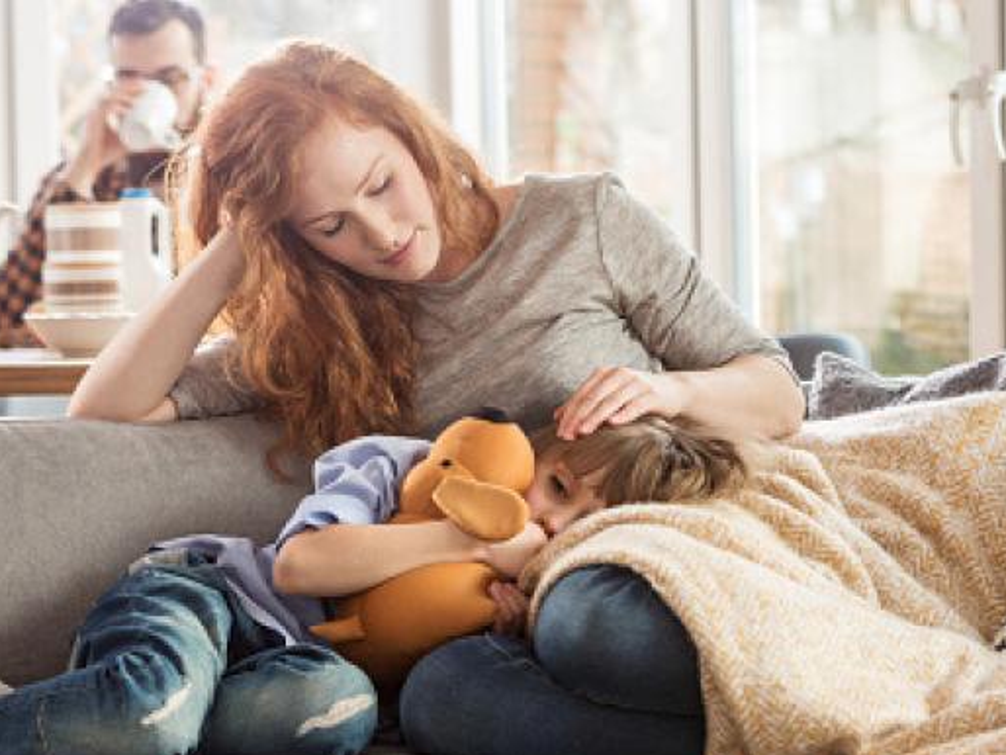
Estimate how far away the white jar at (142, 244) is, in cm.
335.7
